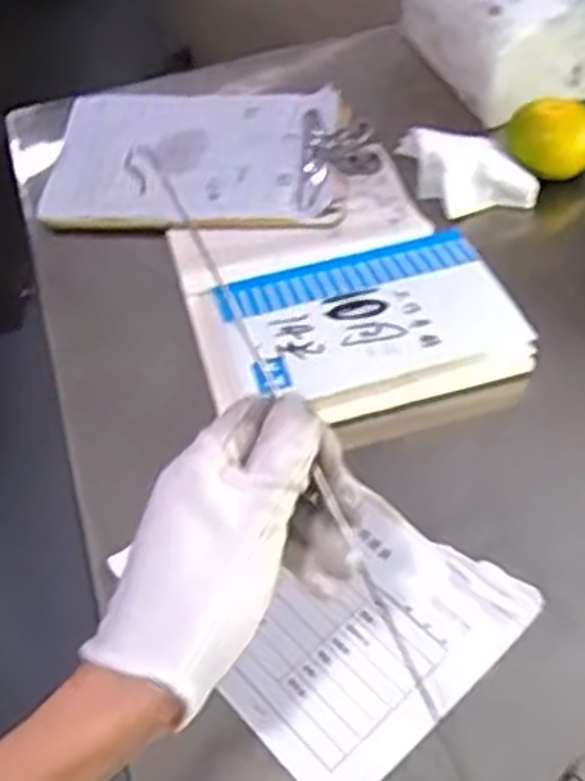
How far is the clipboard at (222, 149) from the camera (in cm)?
68.4
